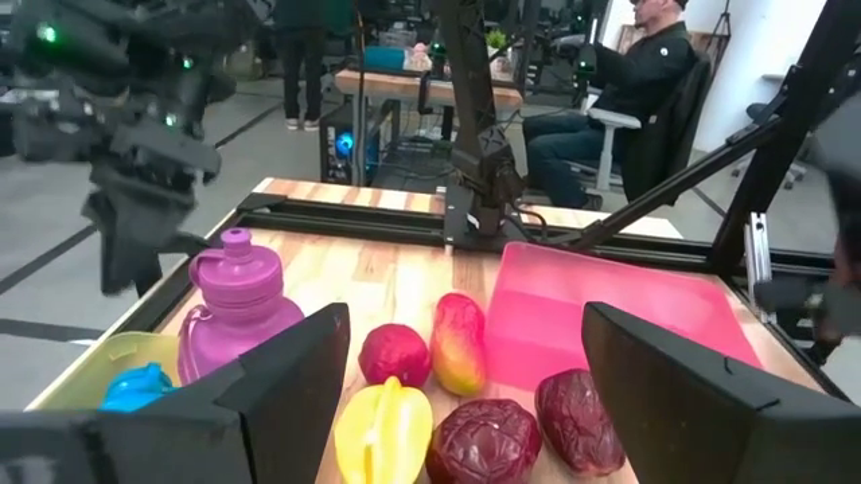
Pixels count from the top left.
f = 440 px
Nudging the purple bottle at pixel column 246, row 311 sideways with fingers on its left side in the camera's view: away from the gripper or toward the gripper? Toward the gripper.
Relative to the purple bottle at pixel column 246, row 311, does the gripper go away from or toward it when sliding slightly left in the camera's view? Toward.
